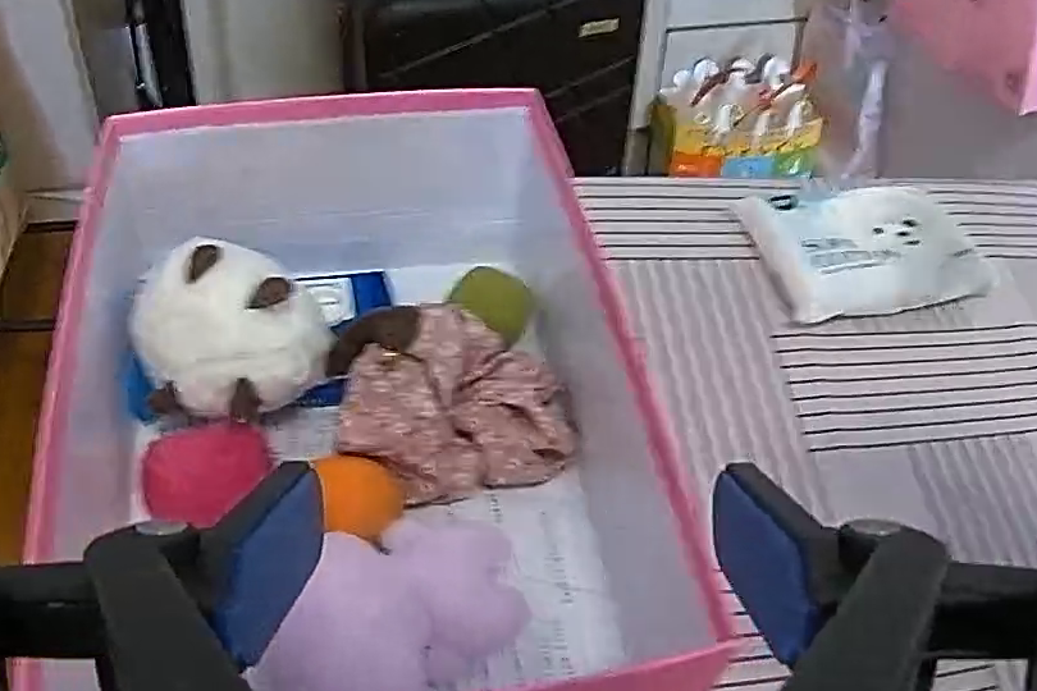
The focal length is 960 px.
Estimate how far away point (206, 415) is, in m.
0.373
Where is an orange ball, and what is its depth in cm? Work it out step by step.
Position in the image: (357, 489)
Endpoints: (352, 456), (369, 540)
Apparent size = √((369 - 352)² + (540 - 456)²) = 86 px
Real size ≈ 3.4 cm
Distance = focal length · real size / apparent size = 960 · 3.4 / 86 = 38.0 cm
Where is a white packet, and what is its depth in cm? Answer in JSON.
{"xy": [869, 247], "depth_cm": 50.9}
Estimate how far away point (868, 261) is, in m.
0.500
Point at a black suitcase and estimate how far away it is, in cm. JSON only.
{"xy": [556, 27], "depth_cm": 107.2}
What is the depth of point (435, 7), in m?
1.016
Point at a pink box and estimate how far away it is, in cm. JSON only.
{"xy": [343, 183], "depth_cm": 45.6}
